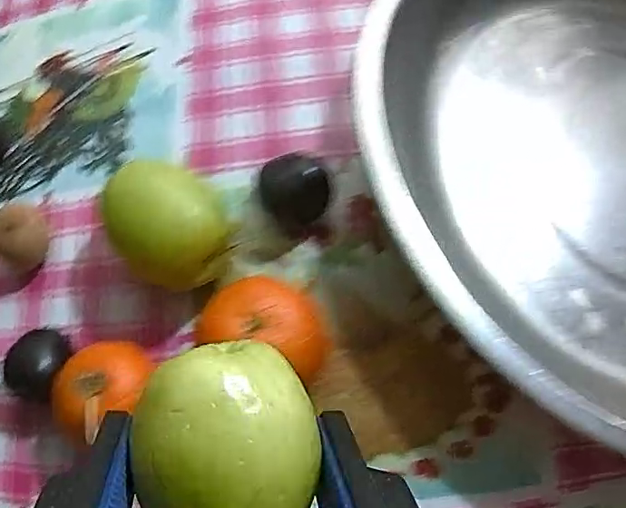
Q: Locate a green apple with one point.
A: [226, 463]
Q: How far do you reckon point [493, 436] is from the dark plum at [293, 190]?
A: roughly 10.3 centimeters
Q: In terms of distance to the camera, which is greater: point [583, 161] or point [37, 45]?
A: Point [37, 45] sits farther back.
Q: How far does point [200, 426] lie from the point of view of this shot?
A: 9.4 centimeters or so.
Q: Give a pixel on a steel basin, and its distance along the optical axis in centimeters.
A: [621, 169], 19.5 centimeters
